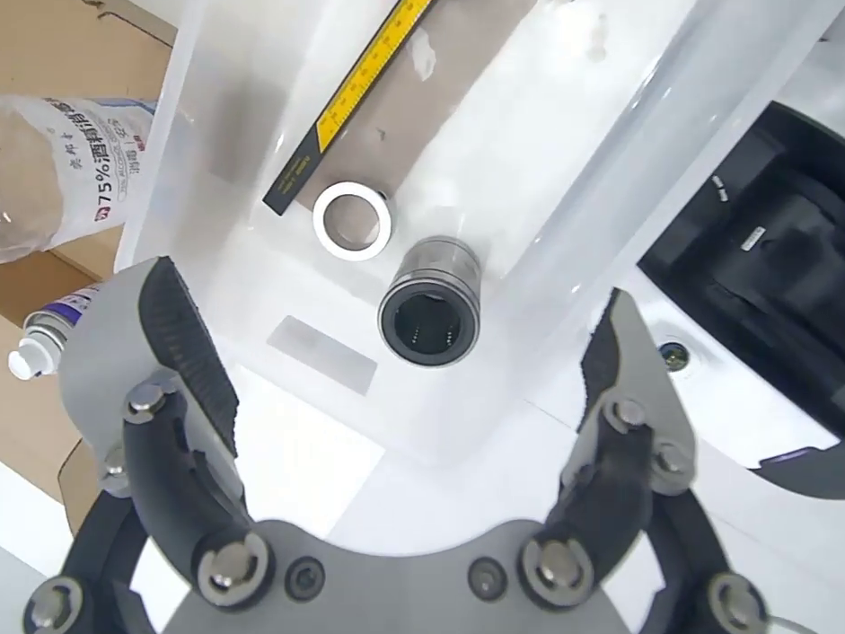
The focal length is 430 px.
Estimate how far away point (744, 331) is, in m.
0.687
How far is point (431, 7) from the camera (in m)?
0.223
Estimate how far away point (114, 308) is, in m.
0.097
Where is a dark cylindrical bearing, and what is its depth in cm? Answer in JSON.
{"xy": [430, 311], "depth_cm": 21.8}
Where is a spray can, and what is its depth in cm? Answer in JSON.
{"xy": [50, 326], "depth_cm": 23.2}
